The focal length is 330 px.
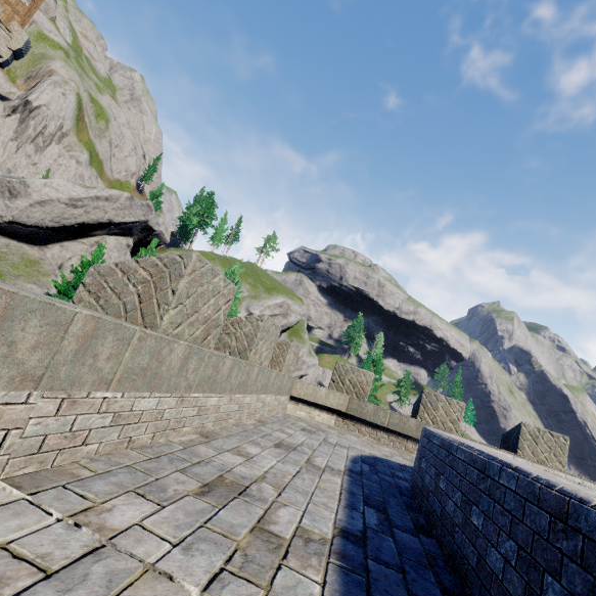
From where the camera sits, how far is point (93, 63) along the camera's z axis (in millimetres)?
72030

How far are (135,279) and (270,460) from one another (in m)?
2.76

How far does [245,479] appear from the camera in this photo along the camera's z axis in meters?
3.30

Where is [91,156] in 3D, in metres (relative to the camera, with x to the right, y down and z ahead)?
(-34.53, -23.67, 55.60)

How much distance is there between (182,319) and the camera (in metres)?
3.80

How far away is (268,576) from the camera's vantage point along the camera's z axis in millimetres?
1949

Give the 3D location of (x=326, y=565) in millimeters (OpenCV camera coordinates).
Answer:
(200, 1841, 2277)

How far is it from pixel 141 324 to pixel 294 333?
60.7m

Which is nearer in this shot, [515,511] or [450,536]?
[515,511]

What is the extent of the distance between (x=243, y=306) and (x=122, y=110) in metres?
57.8

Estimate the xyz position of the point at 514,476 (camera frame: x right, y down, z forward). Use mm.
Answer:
(1493, 1230, 2223)

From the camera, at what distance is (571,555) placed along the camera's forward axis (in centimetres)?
154

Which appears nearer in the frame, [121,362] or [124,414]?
[121,362]

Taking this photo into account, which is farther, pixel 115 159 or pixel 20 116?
pixel 115 159

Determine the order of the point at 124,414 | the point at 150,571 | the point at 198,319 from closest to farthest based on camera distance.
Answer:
the point at 150,571 < the point at 124,414 < the point at 198,319

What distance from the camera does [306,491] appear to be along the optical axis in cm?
355

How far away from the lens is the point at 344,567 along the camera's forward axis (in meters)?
2.27

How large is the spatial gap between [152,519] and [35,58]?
256ft

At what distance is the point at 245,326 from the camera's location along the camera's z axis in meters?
6.53

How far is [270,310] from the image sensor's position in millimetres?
47009

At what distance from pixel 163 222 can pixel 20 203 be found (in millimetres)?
14913

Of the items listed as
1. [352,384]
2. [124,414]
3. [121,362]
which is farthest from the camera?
[352,384]

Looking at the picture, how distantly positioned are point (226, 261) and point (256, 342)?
46848mm
